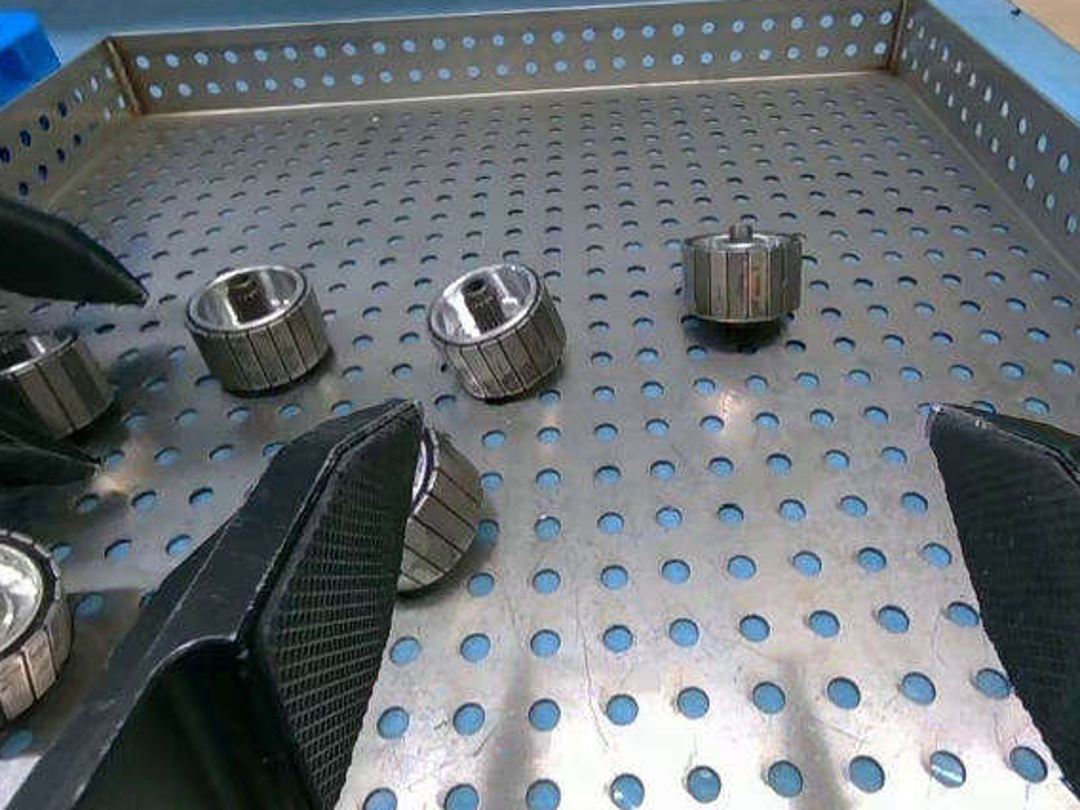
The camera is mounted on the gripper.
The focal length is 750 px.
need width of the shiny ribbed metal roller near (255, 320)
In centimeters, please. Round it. 3 cm
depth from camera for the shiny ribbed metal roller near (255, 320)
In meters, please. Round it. 0.22 m
